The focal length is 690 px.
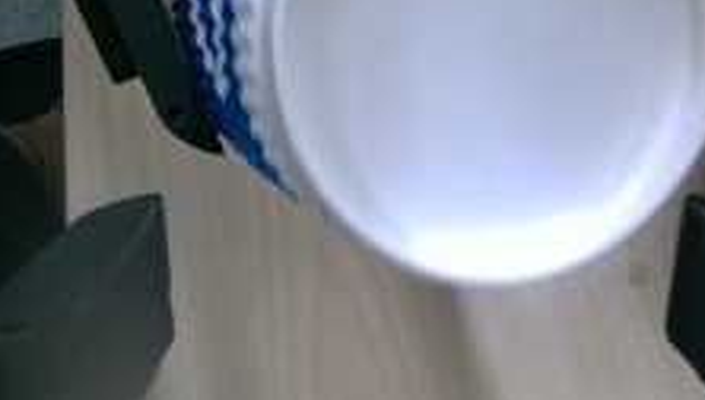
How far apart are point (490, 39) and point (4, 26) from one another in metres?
1.152

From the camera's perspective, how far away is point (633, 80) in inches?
3.38

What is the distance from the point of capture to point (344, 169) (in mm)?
81

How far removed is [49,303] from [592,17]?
69 millimetres

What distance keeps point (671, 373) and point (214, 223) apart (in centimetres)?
12.6

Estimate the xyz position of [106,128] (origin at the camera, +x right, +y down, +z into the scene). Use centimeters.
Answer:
(-7.6, -2.2, 21.4)

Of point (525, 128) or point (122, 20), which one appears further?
point (122, 20)

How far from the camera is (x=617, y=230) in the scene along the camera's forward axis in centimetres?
8.6

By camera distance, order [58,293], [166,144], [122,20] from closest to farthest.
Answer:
[58,293] → [122,20] → [166,144]

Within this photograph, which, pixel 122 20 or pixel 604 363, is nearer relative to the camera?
pixel 122 20

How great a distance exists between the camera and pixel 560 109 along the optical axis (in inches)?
3.37

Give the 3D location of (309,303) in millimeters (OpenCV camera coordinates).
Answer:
(-11, 27, 184)

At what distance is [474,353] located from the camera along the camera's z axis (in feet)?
0.573

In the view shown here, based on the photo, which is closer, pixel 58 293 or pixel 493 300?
pixel 58 293

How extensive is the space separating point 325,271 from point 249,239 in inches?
0.93

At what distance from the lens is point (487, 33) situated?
0.266ft

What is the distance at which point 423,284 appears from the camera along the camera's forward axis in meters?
0.183

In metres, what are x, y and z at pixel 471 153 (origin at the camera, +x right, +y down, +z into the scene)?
(0.015, -0.006, 0.085)

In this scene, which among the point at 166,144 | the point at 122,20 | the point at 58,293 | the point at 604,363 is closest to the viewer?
the point at 58,293

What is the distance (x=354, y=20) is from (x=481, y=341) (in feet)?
0.387

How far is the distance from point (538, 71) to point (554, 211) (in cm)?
1.8

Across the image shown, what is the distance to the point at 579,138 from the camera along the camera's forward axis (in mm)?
87

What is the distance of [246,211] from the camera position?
197mm
